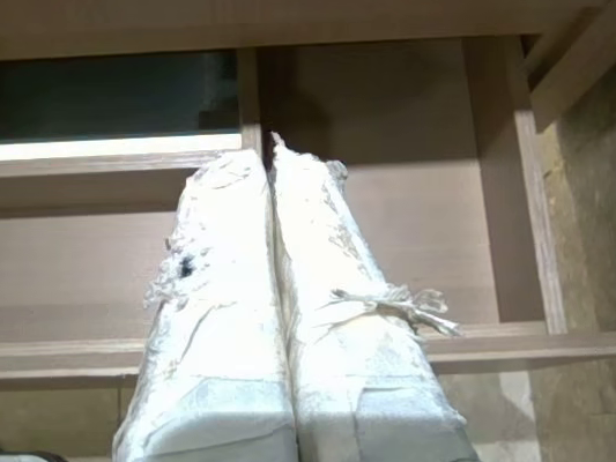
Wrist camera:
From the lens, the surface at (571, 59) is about 29.5 in away.
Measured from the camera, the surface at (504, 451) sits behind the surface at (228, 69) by 5.7 in.
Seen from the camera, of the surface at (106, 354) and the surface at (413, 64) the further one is the surface at (413, 64).
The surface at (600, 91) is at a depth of 32.2 in.
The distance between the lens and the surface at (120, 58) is 35.0 in.
